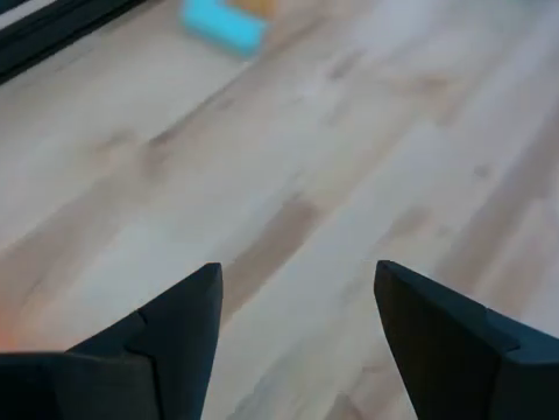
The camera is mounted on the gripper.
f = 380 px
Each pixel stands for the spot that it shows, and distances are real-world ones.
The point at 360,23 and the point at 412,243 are twenty-one centimetres apart.
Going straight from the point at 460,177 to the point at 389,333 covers twenty-nine centimetres.
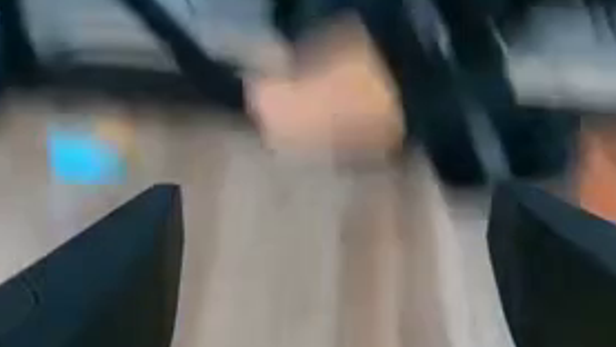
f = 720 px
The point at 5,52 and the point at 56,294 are sixty-five centimetres apart.
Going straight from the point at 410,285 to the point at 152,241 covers forty-six centimetres.
